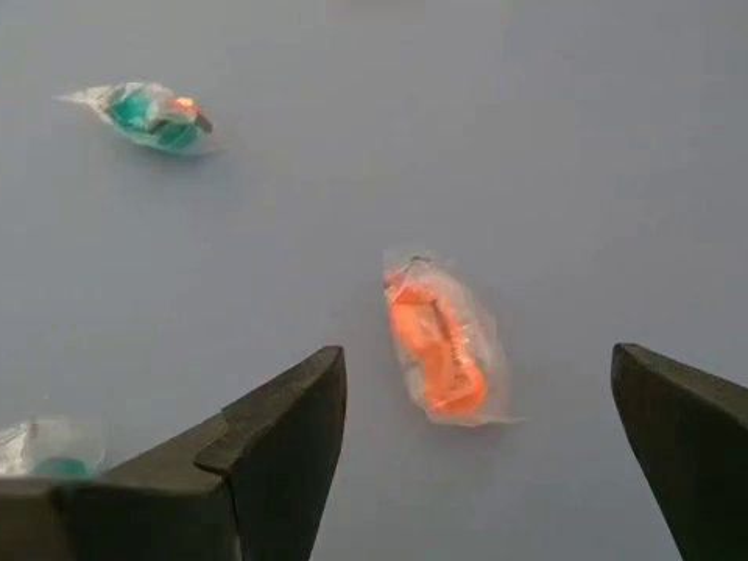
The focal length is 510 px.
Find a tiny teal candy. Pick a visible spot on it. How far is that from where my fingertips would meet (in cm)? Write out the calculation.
Where the fingertips would meet: pixel (476, 374), depth ≈ 11.0 cm
Tiny teal candy: pixel (161, 122), depth ≈ 21.5 cm
Forward = object depth - fingertip depth = 21.5 - 11.0 = 10.5 cm
Right of the fingertips ≈ -12.5 cm
Down from the fingertips ≈ -8.9 cm
Straight-line distance = √(forward² + right² + down²) = √(10.5² + (-12.5)² + (-8.9)²) = 18.6 cm
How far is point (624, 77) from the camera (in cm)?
25.9
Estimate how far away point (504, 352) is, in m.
0.176
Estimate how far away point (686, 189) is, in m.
0.218
